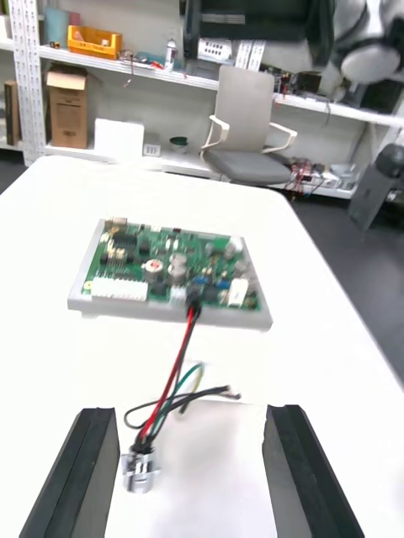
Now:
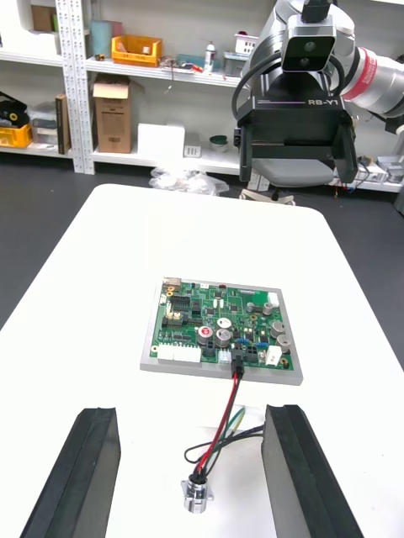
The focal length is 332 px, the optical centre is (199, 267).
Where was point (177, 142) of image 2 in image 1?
[135, 139]
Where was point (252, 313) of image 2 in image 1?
[212, 255]
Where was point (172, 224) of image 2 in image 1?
[125, 195]
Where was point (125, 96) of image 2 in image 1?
[82, 87]
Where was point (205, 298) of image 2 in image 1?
[156, 240]
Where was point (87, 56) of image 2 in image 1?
[41, 43]
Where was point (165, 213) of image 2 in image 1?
[118, 186]
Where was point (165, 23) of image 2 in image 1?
[125, 19]
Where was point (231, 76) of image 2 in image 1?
[191, 75]
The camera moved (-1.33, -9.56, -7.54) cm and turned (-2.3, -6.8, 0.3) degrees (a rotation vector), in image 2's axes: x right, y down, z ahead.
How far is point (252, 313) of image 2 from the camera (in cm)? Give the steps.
In image 1: (212, 255)
Lens distortion: small
Corrected for the turn = (212, 255) rotated by (2.3, 6.8, -0.3) degrees = (252, 241)
Disparity in y = 241 - 313 = -72 px
Pixels from centre = 241 - 267 = -26 px
Depth = (focal length * move down - pixels from centre * move ahead) / disparity = (332 * (-9.56) - (-26) * (-7.54)) / (-72) = (-3173.92 - 196.04) / (-72) = -3369.96 / (-72) = 46.8 cm
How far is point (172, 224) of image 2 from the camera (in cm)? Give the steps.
In image 1: (125, 195)
Lens distortion: small
Corrected for the turn = (125, 195) rotated by (2.3, 6.8, -0.3) degrees = (165, 183)
Disparity in y = 183 - 224 = -41 px
Pixels from centre = 183 - 267 = -84 px
Depth = (focal length * move down - pixels from centre * move ahead) / disparity = (332 * (-9.56) - (-84) * (-7.54)) / (-41) = (-3173.92 - 633.36) / (-41) = -3807.28 / (-41) = 92.9 cm
